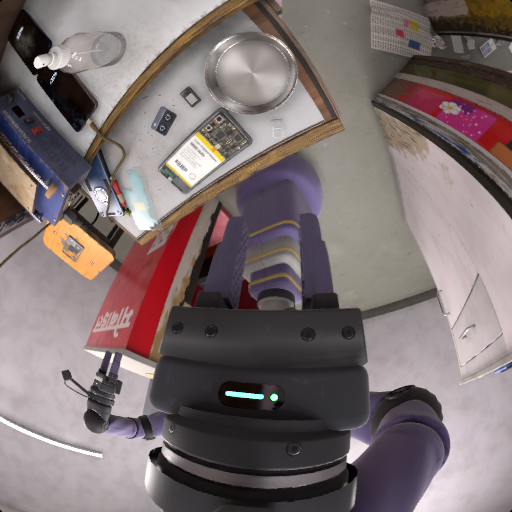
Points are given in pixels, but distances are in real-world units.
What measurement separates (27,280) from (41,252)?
266 millimetres

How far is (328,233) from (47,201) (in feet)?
4.48

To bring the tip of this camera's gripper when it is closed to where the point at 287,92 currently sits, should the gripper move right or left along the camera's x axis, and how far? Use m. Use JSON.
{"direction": "right", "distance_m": 0.029}

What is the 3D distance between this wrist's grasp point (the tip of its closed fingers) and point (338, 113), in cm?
23.4

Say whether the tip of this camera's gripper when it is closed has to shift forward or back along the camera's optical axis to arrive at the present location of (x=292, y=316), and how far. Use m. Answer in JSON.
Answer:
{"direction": "back", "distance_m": 0.061}

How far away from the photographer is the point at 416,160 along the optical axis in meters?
0.58

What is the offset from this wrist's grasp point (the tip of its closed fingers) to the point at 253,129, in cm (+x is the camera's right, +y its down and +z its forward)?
(-1.4, -16.4, 14.9)

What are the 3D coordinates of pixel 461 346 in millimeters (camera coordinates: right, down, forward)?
(816, 359, 532)

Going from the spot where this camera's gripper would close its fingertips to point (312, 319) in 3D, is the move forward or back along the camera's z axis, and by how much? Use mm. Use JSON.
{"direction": "back", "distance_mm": 62}

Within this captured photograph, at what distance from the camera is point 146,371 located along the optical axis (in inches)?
28.42

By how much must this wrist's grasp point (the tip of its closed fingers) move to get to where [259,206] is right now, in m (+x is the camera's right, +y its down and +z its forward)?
(0.003, -0.174, 0.703)

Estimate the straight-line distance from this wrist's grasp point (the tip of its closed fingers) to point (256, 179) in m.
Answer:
0.82

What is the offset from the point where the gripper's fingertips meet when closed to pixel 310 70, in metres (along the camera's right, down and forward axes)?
(0.060, -0.222, 0.075)

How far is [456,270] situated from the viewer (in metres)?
0.53

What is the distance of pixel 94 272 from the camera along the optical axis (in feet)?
2.27

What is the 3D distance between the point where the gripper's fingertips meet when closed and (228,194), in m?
1.12

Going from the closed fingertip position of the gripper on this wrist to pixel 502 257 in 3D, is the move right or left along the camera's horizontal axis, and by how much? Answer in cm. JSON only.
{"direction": "right", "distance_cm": 50.4}

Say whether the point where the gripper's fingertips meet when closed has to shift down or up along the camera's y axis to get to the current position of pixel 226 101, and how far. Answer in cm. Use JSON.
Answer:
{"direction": "up", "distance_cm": 18.2}

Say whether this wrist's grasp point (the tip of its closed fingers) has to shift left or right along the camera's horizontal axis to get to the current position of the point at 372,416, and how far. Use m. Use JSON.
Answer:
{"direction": "right", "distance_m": 0.115}

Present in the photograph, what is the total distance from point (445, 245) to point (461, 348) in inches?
16.89
